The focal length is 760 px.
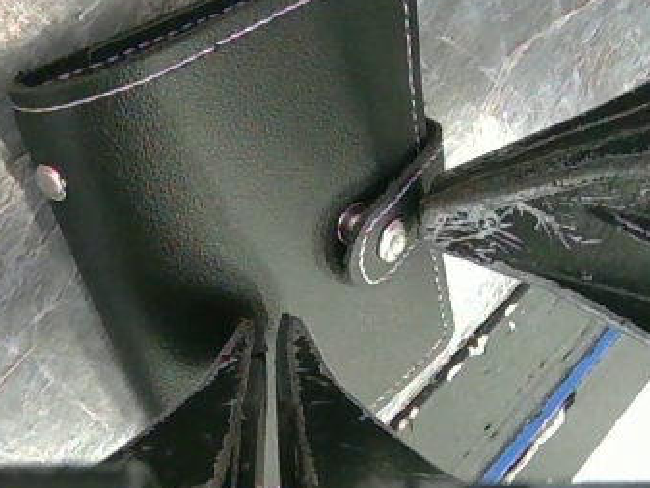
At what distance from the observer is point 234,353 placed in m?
0.12

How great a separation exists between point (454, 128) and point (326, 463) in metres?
0.13

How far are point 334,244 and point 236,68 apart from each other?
46 millimetres

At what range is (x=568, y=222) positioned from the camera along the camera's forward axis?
148 mm

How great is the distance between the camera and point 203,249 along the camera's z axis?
137 millimetres

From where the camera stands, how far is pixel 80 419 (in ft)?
0.49

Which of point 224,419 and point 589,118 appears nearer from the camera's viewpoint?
point 224,419

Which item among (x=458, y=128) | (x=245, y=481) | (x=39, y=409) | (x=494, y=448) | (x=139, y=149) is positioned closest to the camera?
(x=245, y=481)

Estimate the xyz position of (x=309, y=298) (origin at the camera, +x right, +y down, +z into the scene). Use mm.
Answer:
(-3, 11, 159)

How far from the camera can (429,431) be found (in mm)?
238

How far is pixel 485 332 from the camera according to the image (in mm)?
242

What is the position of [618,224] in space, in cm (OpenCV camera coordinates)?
(5.5, -0.4, 14.5)

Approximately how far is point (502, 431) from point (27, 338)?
18.4 centimetres

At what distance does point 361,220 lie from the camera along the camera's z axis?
156 mm

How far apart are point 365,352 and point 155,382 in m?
0.05

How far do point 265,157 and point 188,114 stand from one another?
0.061 ft

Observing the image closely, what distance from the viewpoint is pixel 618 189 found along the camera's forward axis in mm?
140

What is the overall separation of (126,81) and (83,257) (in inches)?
1.27

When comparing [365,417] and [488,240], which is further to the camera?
[488,240]

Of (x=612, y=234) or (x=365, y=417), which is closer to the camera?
(x=365, y=417)

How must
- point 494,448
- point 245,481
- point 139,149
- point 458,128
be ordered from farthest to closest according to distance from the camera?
point 494,448, point 458,128, point 139,149, point 245,481

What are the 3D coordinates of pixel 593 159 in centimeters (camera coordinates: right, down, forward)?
(4.8, -1.5, 13.8)

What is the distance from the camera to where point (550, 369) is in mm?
278
